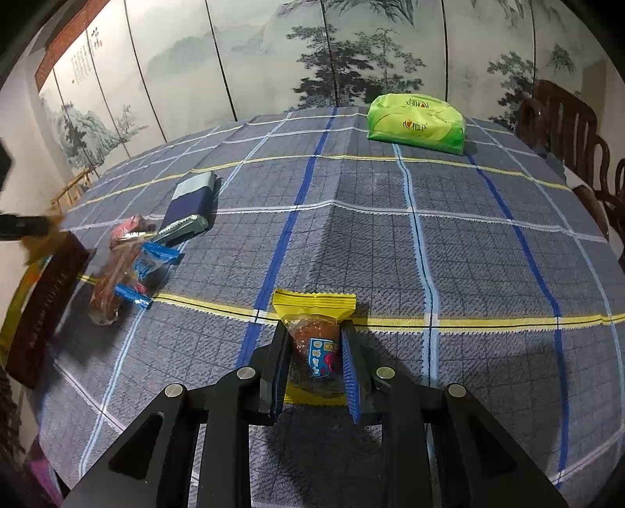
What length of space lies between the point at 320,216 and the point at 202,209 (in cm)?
11.8

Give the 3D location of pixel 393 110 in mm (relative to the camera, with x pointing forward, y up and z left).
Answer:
(260, 207, -108)

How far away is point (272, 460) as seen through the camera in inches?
3.47

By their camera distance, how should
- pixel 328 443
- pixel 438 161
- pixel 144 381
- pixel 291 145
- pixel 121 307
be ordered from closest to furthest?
1. pixel 328 443
2. pixel 144 381
3. pixel 121 307
4. pixel 438 161
5. pixel 291 145

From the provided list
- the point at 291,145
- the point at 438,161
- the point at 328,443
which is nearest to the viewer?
the point at 328,443

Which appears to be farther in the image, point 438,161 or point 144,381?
point 438,161

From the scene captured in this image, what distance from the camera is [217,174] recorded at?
0.989ft

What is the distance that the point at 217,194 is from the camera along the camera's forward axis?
258 millimetres

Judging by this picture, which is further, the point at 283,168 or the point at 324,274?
the point at 283,168

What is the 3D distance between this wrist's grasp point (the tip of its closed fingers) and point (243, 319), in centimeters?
4.8

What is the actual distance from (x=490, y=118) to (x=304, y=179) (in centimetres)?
116.2

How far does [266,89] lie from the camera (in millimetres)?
845

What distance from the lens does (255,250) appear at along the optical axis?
185 millimetres

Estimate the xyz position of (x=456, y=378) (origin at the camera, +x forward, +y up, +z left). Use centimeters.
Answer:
(10.1, -6.0, -7.6)

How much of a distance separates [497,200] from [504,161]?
135 mm

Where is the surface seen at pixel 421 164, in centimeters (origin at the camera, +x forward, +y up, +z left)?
(24.5, 11.8, -12.7)

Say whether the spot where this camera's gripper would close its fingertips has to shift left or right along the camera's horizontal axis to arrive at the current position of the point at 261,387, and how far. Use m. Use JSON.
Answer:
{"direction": "left", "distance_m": 0.019}

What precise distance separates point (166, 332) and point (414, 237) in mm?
196

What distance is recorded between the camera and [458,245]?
160mm

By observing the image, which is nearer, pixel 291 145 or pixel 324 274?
pixel 324 274

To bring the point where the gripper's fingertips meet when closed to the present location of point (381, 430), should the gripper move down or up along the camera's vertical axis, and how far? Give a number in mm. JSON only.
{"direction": "down", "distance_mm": 43}

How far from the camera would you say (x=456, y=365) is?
0.345 feet

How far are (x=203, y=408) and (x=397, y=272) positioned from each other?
0.442 feet

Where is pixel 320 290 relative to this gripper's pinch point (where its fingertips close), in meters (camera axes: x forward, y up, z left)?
(0.023, 0.021, -0.003)

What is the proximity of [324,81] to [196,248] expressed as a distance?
960 millimetres

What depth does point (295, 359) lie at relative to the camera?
0.10 m

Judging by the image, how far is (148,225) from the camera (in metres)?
0.25
